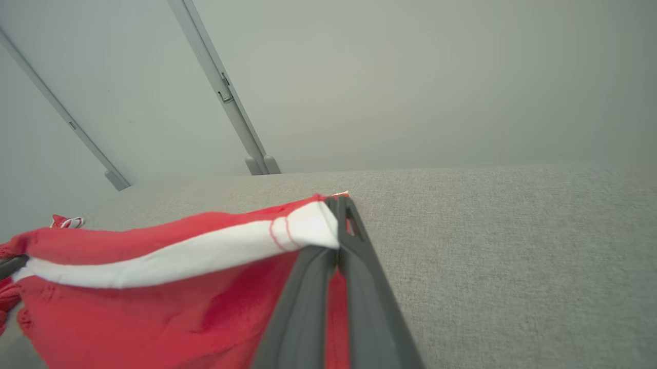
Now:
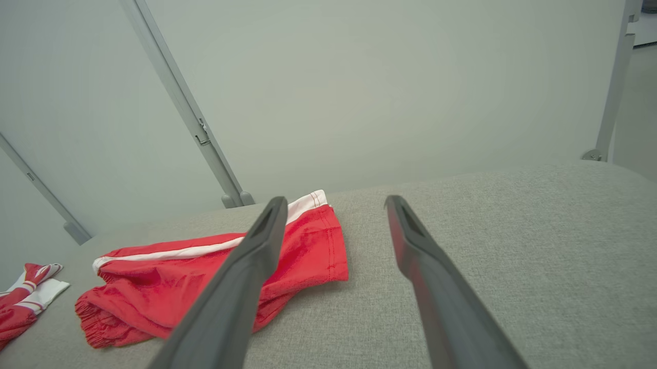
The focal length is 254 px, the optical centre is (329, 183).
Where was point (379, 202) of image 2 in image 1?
[409, 194]
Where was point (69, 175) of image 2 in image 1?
[105, 125]
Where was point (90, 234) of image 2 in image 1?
[129, 182]
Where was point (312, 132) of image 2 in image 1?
[342, 94]
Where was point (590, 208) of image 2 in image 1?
out of view
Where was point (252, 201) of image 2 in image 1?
[276, 166]
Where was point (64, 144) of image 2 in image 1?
[98, 94]
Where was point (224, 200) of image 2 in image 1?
[247, 161]
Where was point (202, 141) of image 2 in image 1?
[225, 98]
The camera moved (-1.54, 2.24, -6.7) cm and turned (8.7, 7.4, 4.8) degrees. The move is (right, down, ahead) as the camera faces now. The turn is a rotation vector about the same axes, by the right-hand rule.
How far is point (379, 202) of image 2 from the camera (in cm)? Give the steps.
Same point in image 1: (409, 194)
Lens distortion: small
Without the rotation = (409, 194) rotated by (-8.7, -7.4, -4.8) degrees = (377, 227)
Shift in y = 227 − 202 = 25 px
Pixels from centre = 227 − 183 = 44 px
Depth = (focal length × move down − pixels from centre × move ahead) ÷ shift = (254 × 2.24 − 44 × (-6.7)) ÷ 25 = (568.96 − (-294.8)) ÷ 25 = 863.76 ÷ 25 = 34.6 cm
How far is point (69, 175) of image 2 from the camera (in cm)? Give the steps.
Same point in image 1: (105, 125)
Lens distortion: too large to triangulate
Depth by eye ≈ 93.2 cm
